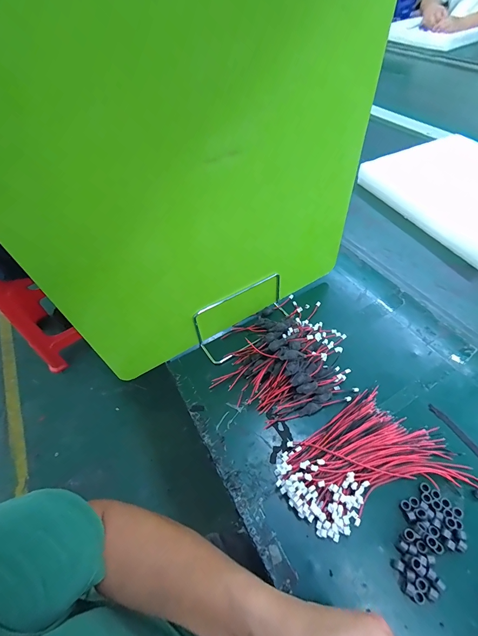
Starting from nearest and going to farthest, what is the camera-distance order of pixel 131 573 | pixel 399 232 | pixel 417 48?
pixel 131 573
pixel 399 232
pixel 417 48

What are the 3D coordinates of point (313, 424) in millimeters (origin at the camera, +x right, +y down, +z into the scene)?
(96, 137, 387)

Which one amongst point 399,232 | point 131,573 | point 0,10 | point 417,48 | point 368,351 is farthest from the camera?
point 417,48

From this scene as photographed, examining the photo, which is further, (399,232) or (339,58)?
(399,232)

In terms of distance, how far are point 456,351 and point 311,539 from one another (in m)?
0.325

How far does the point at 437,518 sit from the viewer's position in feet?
1.028

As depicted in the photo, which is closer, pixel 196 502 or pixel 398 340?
pixel 398 340

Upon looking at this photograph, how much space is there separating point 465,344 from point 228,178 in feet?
1.349

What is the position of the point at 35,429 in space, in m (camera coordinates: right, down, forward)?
(-0.755, 0.414, 1.117)

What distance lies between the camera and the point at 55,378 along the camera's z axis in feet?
4.045

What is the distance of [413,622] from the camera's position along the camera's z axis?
0.275 meters

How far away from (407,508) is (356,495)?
5.4 cm

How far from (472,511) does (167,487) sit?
887 mm

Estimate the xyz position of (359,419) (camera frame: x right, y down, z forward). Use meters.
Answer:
(0.153, 0.129, 0.382)

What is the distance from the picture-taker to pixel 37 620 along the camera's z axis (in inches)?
7.95

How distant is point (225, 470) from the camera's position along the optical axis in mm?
361

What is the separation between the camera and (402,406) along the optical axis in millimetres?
396

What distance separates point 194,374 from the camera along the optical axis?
0.445 meters

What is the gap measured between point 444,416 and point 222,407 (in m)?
0.284

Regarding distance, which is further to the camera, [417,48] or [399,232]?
[417,48]

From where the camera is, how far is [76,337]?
122.5 cm

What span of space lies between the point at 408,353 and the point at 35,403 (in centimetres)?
130.5

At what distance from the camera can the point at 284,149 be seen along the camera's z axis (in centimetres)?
32.3
